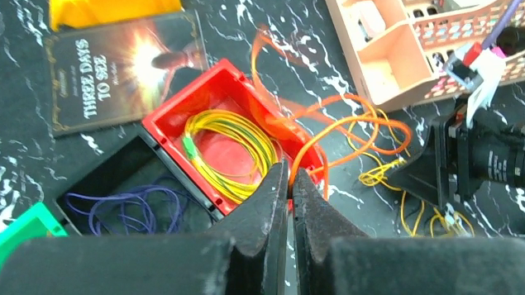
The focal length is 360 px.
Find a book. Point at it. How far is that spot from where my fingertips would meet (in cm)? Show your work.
Where the fingertips would meet: pixel (289, 171), depth ≈ 14.9 cm
Book: pixel (122, 63), depth ≈ 48.0 cm
Ahead = object depth - fingertip depth = 48.0 - 14.9 = 33.1 cm
Right of the fingertips ≈ -23.1 cm
Down from the fingertips ≈ -10.6 cm
Total distance = √(ahead² + right² + down²) = √(33.1² + (-23.1)² + (-10.6)²) = 41.7 cm
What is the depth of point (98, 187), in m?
0.398
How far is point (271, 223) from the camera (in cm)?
8.5
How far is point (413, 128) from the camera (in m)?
0.495
